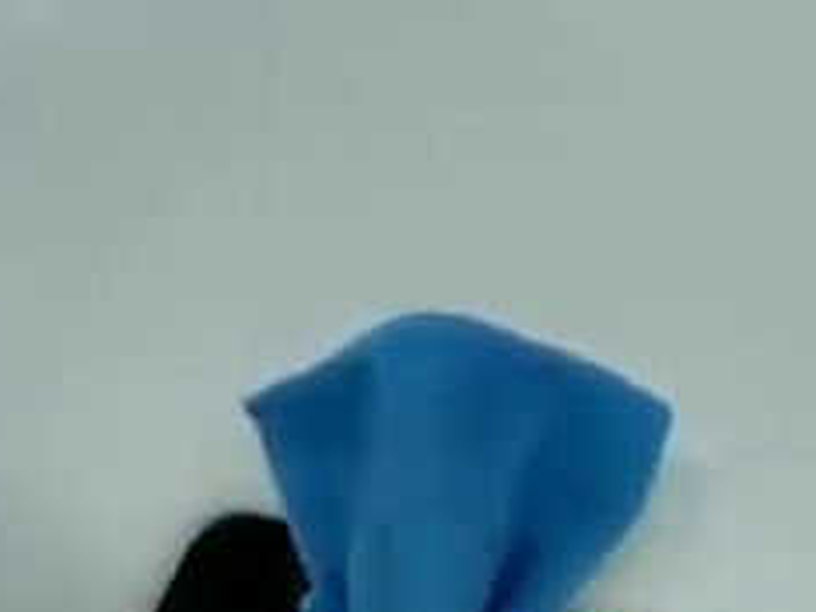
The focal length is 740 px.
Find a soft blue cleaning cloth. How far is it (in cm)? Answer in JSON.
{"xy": [464, 466], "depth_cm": 10.6}
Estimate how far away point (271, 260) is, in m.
0.19
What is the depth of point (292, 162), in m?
0.21
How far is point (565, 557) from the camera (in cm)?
10.9
